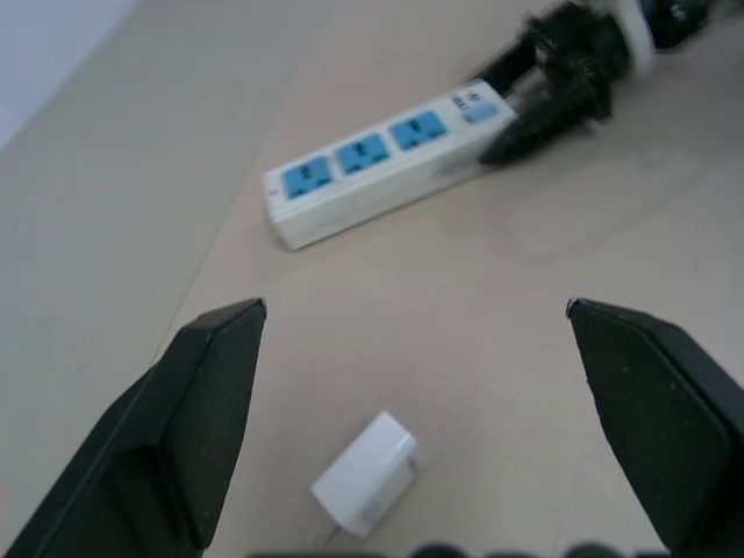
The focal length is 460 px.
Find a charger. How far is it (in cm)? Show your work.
Position in the image: (363, 489)
Endpoints: (331, 518), (411, 434)
Size in pixels = √((411 − 331)² + (518 − 434)²) = 116 px
Actual size ≈ 4.7 cm
Distance = focal length × actual size / size in pixels = 460 × 4.7 / 116 = 18.6 cm
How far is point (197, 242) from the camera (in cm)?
35.4
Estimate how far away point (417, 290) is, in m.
0.27
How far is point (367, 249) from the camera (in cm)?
30.1
